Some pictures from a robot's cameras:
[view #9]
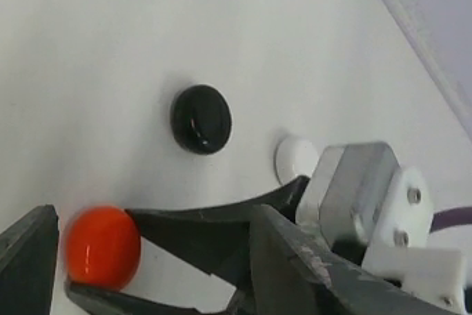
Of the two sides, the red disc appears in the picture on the left.
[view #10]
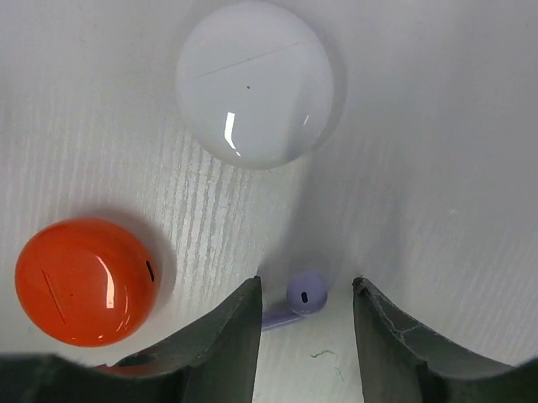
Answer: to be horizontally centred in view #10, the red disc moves right.
